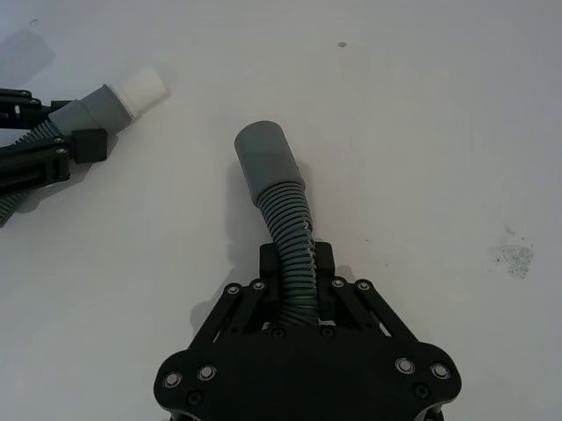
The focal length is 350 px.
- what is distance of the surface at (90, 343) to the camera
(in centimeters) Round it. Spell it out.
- sixteen centimetres
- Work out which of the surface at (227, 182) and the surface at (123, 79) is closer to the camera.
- the surface at (227, 182)
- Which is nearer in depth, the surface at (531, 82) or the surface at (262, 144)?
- the surface at (262, 144)
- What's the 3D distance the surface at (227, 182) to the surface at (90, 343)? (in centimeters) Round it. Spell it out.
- eleven centimetres
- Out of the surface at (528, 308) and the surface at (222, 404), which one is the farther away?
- the surface at (528, 308)
